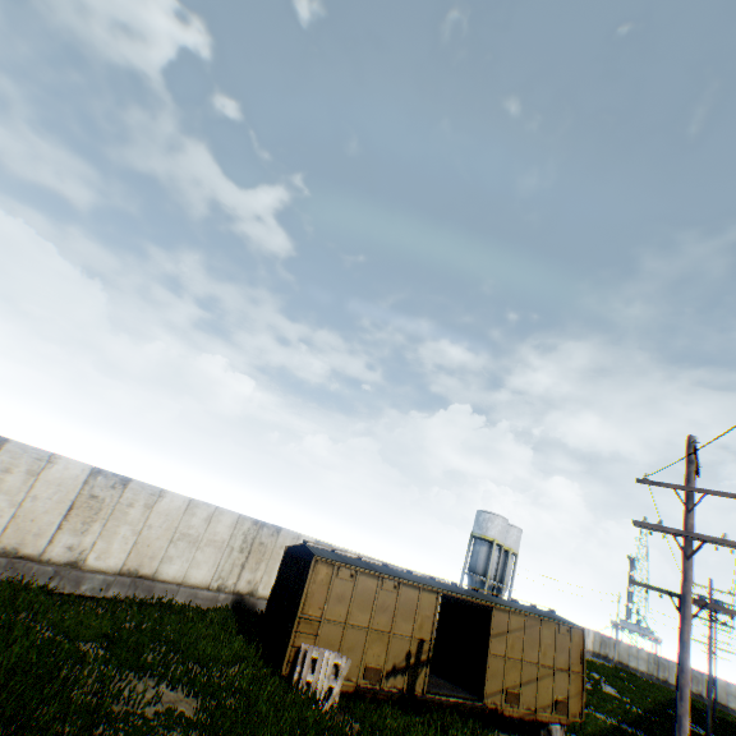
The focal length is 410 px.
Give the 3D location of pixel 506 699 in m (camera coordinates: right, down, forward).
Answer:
(5.06, 12.12, 14.99)

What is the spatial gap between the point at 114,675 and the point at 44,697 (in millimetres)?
2049

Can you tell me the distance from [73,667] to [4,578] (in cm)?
443

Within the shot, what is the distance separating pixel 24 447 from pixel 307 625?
993 centimetres

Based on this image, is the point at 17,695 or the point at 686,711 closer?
the point at 17,695

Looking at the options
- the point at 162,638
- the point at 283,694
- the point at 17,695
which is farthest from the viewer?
the point at 162,638

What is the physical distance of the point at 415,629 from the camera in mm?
14254

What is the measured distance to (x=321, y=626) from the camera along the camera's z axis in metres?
12.9

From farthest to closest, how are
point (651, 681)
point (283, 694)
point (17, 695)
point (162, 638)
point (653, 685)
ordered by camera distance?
point (651, 681), point (653, 685), point (162, 638), point (283, 694), point (17, 695)

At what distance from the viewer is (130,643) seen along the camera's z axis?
36.8ft

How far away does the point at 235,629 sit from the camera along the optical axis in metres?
14.7

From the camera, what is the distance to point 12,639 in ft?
28.2

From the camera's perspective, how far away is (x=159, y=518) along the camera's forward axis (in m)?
15.0

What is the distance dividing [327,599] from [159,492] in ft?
23.4

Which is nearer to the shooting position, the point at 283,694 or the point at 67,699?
the point at 67,699

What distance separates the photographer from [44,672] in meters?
8.39

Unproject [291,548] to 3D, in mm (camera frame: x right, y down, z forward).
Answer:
(-2873, 6910, 15633)

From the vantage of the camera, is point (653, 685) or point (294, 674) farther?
point (653, 685)

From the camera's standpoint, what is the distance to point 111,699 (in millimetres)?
8665

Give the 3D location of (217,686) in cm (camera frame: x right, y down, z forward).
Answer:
(-378, 808, 1047)

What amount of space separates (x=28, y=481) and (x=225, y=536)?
7.25m

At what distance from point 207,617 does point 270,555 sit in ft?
14.7

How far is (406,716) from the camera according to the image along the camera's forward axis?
41.0 ft
